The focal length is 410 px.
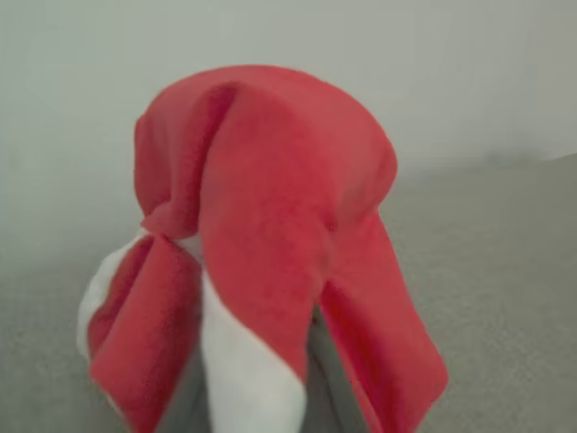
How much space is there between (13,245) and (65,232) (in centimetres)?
4.2

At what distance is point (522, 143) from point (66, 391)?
66.6 cm

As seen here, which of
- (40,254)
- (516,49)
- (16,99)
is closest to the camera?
(16,99)

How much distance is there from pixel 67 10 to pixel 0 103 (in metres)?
0.079

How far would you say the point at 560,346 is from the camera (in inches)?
7.61

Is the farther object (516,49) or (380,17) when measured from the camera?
(516,49)

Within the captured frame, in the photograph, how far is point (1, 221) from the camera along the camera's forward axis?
0.313 metres

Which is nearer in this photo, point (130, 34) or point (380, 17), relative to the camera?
point (130, 34)

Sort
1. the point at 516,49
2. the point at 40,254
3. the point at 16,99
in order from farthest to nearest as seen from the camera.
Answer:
the point at 516,49
the point at 40,254
the point at 16,99

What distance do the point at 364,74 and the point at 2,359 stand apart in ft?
1.228

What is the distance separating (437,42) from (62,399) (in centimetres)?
44.8

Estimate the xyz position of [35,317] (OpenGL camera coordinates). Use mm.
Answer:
(-120, -48, -182)

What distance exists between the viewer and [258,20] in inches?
12.85

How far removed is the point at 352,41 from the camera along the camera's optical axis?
379 mm

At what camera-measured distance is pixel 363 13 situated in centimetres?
36.9

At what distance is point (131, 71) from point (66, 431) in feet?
0.825

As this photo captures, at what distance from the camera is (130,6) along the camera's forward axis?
0.908ft

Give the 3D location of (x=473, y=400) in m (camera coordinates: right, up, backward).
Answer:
(0.075, -0.075, -0.163)

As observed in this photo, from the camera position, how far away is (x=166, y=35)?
0.981 feet

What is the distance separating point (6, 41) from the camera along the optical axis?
252 mm

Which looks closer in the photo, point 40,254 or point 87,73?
point 87,73

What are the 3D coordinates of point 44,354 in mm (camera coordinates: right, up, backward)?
(-104, -59, -164)

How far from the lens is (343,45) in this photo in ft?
1.241
